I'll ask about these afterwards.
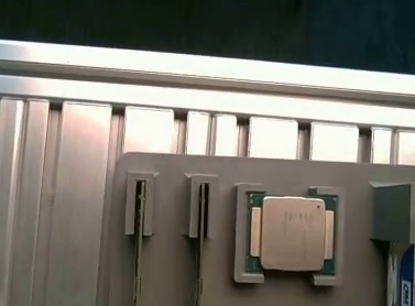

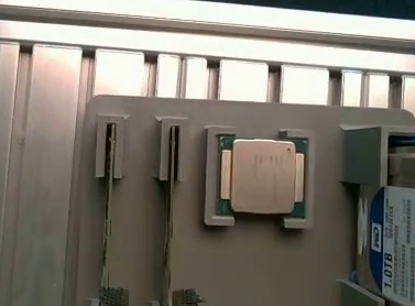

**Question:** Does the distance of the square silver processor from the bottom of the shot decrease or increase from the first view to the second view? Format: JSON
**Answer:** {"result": "increase"}

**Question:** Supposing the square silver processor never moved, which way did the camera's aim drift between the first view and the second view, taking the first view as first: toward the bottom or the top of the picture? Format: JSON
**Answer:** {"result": "the bottom"}

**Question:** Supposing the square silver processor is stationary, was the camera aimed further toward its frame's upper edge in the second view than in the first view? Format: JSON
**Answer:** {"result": "no"}

